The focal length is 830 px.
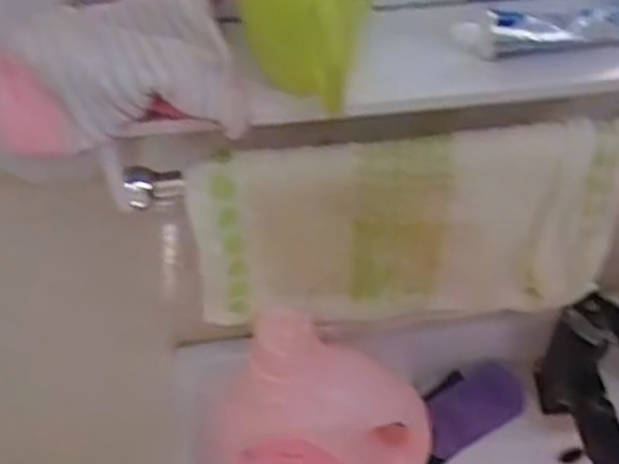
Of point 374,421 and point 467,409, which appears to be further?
point 467,409

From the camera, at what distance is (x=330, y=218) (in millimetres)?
626

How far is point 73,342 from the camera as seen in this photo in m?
0.962

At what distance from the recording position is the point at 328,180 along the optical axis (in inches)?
23.78

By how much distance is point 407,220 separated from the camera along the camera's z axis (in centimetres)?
63.9

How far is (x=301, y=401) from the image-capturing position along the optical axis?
2.196ft

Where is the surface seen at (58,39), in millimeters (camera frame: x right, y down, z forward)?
(-151, -117, 525)

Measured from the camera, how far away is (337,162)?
60.0 centimetres

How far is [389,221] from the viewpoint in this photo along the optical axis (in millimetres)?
637

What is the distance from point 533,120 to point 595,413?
11.96 inches

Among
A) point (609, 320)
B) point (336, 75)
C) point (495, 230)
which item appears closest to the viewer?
point (336, 75)

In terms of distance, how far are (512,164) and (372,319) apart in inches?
7.56

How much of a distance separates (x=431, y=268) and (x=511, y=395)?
29.6 centimetres

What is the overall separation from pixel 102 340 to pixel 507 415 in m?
0.454

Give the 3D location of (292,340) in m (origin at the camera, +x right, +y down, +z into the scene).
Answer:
(-0.012, 0.082, 0.637)

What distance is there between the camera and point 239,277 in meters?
0.656

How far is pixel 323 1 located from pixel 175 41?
105 millimetres

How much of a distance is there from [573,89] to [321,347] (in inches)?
10.71

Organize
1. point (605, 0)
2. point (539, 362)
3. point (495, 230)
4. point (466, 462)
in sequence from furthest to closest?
point (539, 362) → point (466, 462) → point (495, 230) → point (605, 0)

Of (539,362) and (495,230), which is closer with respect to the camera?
(495,230)

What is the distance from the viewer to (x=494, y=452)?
0.878 m

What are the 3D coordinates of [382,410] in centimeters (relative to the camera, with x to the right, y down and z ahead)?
(6.3, 15.4, 71.8)

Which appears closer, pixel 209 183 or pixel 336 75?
pixel 336 75
